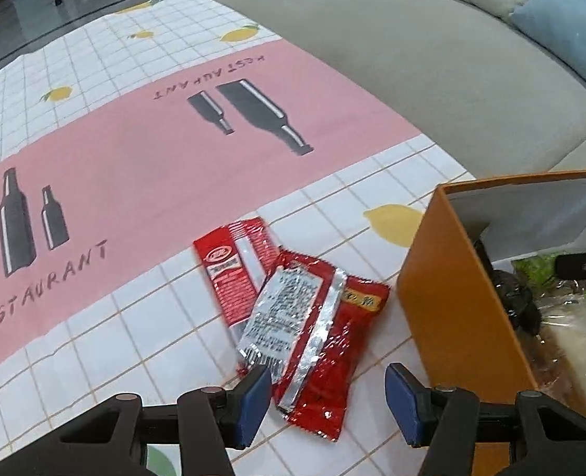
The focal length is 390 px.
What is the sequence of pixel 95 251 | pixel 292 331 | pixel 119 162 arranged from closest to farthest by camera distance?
pixel 292 331 → pixel 95 251 → pixel 119 162

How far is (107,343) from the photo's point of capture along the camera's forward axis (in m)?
0.27

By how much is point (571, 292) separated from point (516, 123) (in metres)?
0.28

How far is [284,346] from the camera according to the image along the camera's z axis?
0.24 metres

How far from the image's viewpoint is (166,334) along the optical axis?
0.908ft

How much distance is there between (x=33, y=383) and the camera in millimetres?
248

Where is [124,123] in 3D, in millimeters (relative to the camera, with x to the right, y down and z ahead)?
(-207, -143, 432)

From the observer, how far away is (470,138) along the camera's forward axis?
16.34 inches

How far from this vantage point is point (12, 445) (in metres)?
0.22

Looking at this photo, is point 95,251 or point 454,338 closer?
point 454,338

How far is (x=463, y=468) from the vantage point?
5.8cm

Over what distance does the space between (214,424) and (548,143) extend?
0.52 m

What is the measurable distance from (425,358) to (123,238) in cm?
27.3

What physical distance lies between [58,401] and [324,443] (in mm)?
204

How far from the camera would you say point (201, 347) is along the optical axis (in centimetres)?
27.1

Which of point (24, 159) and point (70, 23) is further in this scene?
point (70, 23)

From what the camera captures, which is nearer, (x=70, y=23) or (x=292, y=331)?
(x=292, y=331)

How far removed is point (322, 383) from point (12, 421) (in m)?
0.26

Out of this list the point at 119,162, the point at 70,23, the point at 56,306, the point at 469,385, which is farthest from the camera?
the point at 70,23

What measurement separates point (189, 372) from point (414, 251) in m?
0.18

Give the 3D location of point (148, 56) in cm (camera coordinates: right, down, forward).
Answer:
(-22.9, -28.6, 53.4)

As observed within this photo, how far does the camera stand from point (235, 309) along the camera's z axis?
27.9cm

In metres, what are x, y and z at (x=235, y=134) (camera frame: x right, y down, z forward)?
(-0.063, -0.112, 0.408)
